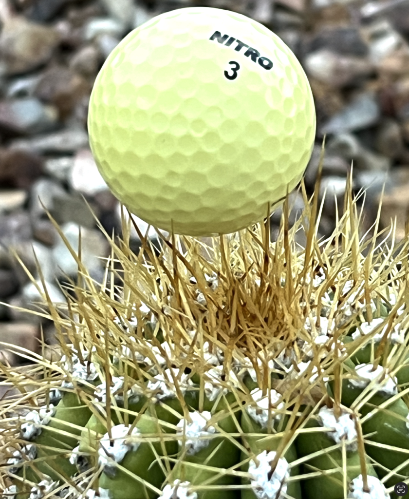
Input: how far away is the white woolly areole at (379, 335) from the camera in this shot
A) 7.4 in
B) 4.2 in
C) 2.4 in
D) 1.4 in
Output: A
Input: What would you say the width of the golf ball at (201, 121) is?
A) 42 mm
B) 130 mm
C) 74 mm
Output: A
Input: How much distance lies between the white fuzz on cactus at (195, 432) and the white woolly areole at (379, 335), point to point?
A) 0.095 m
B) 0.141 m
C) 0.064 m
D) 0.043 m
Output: D
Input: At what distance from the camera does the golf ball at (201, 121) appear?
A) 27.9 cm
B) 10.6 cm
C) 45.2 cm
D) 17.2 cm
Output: D
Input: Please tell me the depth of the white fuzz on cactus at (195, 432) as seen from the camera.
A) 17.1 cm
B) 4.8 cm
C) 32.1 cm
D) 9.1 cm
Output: A
